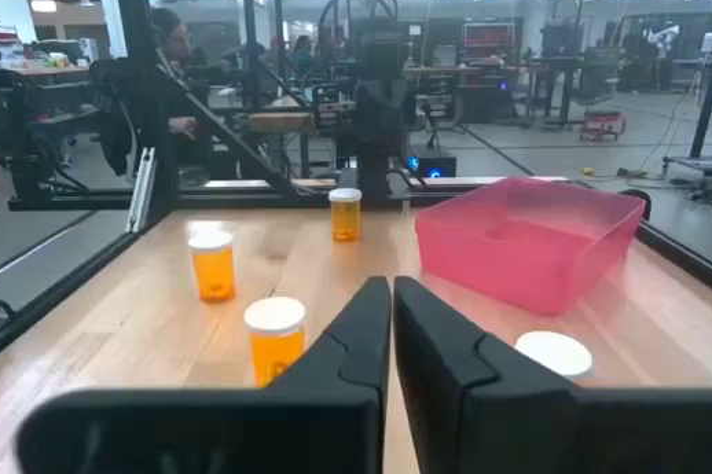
Question: Am I, at my fingertips, closer than 100 mm to the white cap at (275, 312)?
Answer: No.

